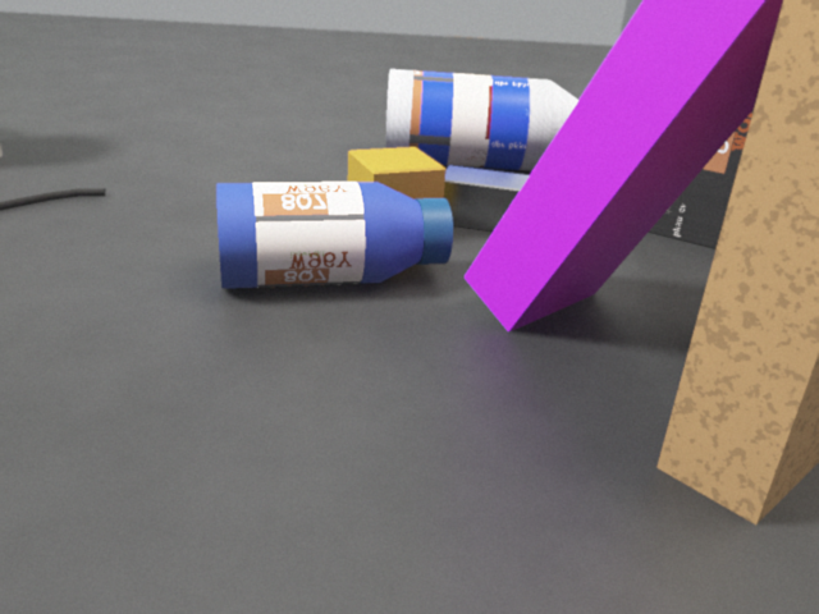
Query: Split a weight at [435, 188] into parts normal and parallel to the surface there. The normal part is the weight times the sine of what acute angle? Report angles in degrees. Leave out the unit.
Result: 0
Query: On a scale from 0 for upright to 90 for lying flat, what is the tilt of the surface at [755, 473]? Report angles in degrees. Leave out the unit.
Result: 0
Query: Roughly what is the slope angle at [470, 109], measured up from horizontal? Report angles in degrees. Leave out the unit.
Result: 62
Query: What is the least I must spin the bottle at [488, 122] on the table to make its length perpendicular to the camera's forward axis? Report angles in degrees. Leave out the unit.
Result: 0
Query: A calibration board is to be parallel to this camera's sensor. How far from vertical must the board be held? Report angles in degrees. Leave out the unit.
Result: 27
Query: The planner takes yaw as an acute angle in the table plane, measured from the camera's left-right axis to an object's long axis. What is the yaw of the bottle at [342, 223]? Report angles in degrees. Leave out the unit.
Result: 13
